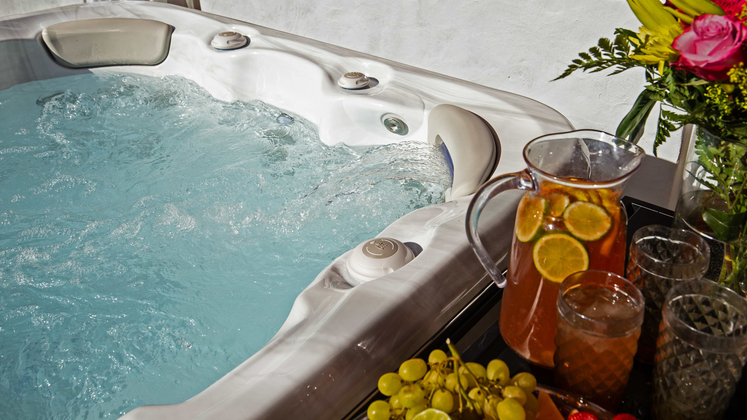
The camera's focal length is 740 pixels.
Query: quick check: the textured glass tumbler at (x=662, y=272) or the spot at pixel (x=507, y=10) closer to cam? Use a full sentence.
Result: Weighing the textured glass tumbler at (x=662, y=272) against the spot at pixel (x=507, y=10) for camera distance, the nearer is the textured glass tumbler at (x=662, y=272).
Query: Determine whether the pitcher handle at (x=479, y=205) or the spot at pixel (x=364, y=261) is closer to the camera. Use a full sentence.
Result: In the comparison between the pitcher handle at (x=479, y=205) and the spot at pixel (x=364, y=261), the closer to the camera is the pitcher handle at (x=479, y=205).
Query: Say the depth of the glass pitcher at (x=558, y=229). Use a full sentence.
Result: The glass pitcher at (x=558, y=229) has a depth from the camera of 796mm.
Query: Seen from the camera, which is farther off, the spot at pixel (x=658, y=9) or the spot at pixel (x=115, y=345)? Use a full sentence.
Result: Of the spot at pixel (x=658, y=9) and the spot at pixel (x=115, y=345), the more remote from the camera is the spot at pixel (x=115, y=345).
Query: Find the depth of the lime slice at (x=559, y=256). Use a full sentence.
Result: Seen from the camera, the lime slice at (x=559, y=256) lies at a depth of 801mm.
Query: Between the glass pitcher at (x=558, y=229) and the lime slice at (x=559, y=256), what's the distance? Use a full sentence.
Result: The Euclidean distance from the glass pitcher at (x=558, y=229) to the lime slice at (x=559, y=256) measures 31mm.
